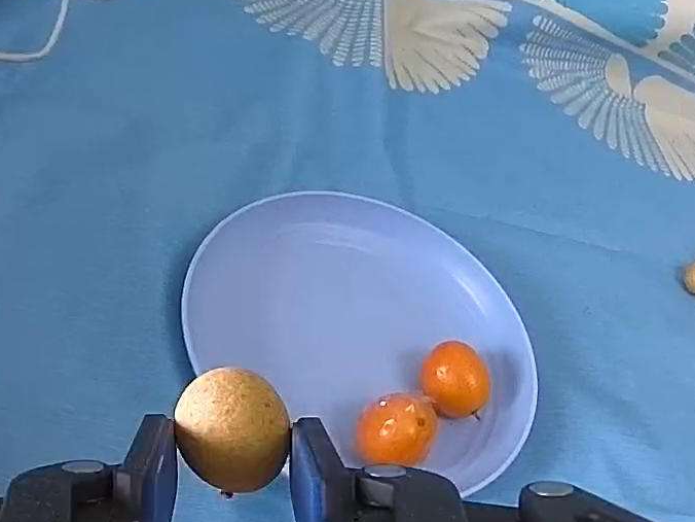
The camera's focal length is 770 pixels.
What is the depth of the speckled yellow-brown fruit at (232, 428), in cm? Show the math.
Actual span ≈ 2.3 cm
Edges: (226, 368), (239, 492)
Apparent span = sqrt((239 - 226)^2 + (492 - 368)^2) = 125 px
Distance = focal length * actual span / apparent span = 770 * 2.3 / 125 = 14.2 cm
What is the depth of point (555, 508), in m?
0.089
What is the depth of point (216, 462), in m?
0.131
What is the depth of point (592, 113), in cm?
61.3
